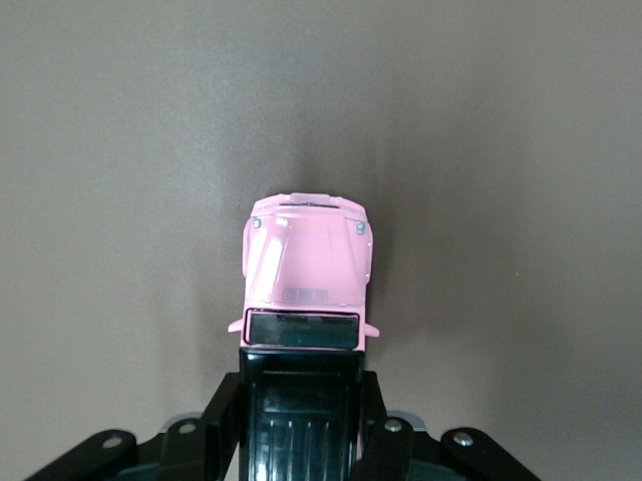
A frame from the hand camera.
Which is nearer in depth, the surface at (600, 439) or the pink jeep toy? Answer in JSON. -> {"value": "pink jeep toy"}
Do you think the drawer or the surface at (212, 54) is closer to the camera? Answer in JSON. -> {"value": null}
